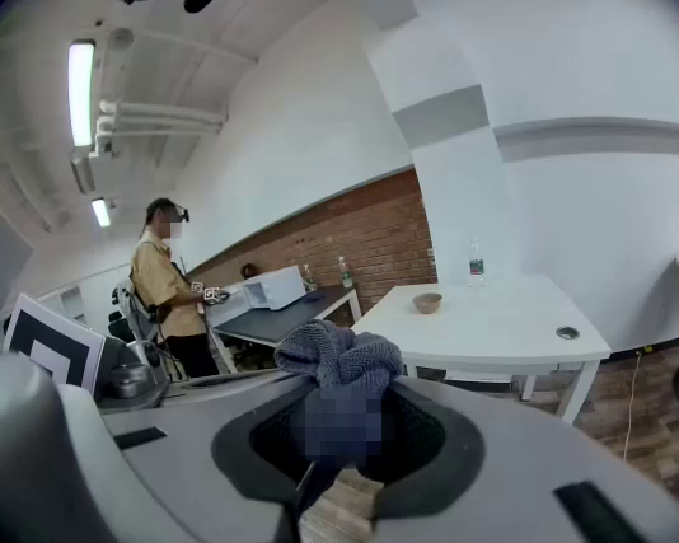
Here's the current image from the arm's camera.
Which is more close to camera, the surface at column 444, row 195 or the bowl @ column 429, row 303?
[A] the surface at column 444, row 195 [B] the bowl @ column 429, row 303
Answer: B
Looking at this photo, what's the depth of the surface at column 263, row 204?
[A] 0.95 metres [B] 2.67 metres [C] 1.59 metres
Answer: C
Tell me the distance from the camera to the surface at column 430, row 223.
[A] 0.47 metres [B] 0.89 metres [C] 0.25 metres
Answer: B
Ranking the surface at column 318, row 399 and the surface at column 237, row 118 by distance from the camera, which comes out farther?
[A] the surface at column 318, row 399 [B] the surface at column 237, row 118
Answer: B
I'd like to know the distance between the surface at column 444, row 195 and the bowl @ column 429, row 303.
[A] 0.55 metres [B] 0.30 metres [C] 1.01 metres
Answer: A
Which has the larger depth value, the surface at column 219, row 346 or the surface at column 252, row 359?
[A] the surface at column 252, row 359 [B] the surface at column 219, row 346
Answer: A
